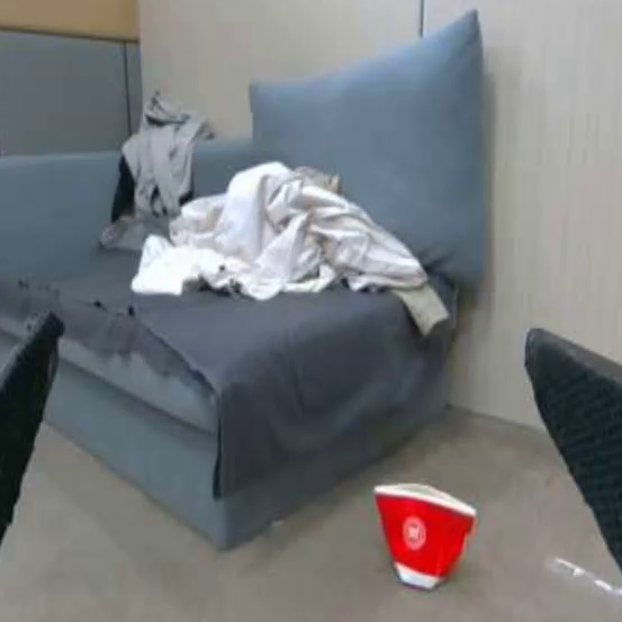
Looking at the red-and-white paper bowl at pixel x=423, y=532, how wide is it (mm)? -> My estimate is 139 mm.
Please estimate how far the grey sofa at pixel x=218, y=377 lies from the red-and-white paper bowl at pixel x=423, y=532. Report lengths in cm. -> Somewhere around 36 cm.
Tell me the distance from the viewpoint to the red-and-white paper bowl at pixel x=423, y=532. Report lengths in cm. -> 83 cm or so.
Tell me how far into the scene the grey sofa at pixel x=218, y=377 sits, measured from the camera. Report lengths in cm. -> I'd estimate 84 cm.
